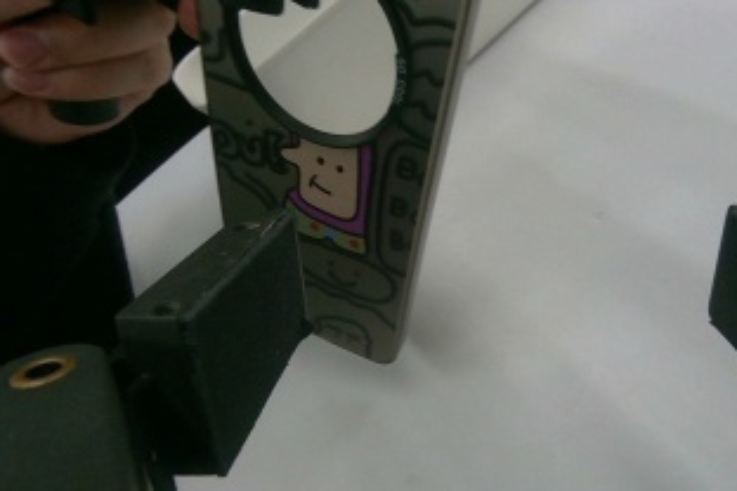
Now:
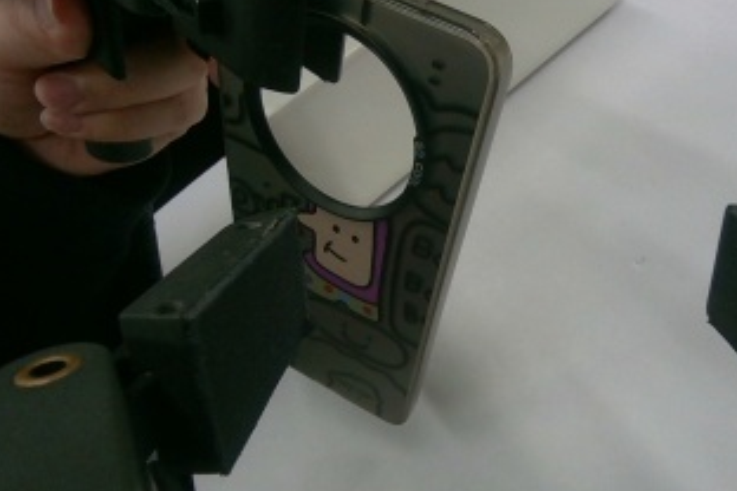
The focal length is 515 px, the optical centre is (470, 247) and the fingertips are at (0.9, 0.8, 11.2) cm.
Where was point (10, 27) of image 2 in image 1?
out of view
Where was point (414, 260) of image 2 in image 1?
[399, 183]
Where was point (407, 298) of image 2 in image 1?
[393, 225]
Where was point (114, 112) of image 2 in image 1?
[81, 67]
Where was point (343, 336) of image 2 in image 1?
[330, 276]
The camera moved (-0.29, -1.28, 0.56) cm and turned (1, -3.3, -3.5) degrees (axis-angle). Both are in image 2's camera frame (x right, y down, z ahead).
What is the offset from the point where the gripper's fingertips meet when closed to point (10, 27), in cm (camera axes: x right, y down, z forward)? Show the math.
Match in image 1: out of view, so can't triangulate
Estimated depth ≈ 15.6 cm
Right of the camera ≈ -14.1 cm
Down from the camera ≈ -6.7 cm
Offset = (right, down, depth) − fingertips = (-14.1, -6.7, 15.6) − (0.9, 0.8, 11.2) = (-15.0, -7.5, 4.4) cm
Would closing now pinch that exact spot? no
